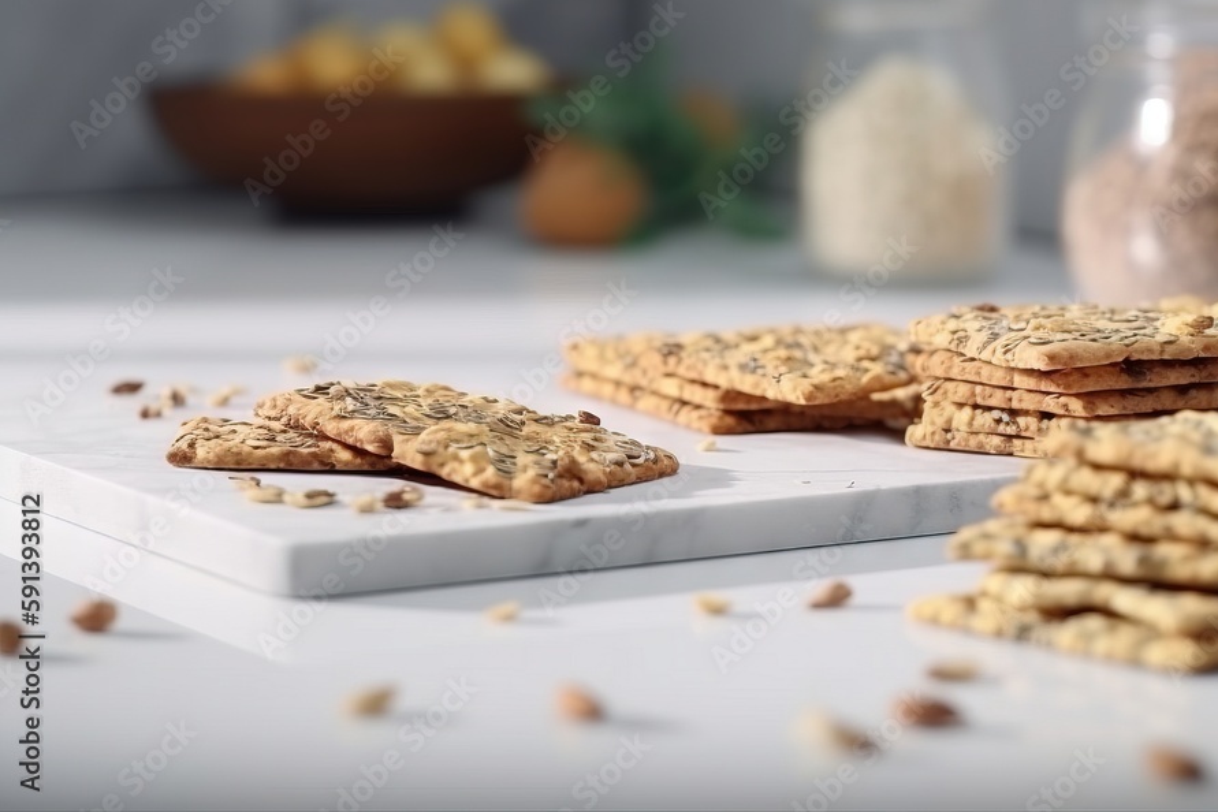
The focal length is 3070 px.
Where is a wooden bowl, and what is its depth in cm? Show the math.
Position in the image: (346, 145)
Opposite edges: (166, 134), (526, 153)
Size in pixels = sqrt((526 - 166)^2 + (153 - 134)^2) = 361 px
Physical size: about 19.5 cm
Depth = focal length * physical size / size in pixels = 3070 * 19.5 / 361 = 165.8 cm
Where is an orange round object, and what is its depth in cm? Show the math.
Position in the image: (581, 196)
Opposite edges: (521, 203), (647, 192)
Size in pixels = sqrt((647 - 521)^2 + (203 - 192)^2) = 126 px
Physical size: about 6.6 cm
Depth = focal length * physical size / size in pixels = 3070 * 6.6 / 126 = 160.8 cm
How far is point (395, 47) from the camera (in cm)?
166.8
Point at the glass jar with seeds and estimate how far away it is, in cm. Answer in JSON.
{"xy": [902, 123], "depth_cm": 145.1}
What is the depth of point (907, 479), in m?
1.080
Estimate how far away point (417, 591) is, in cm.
101.9
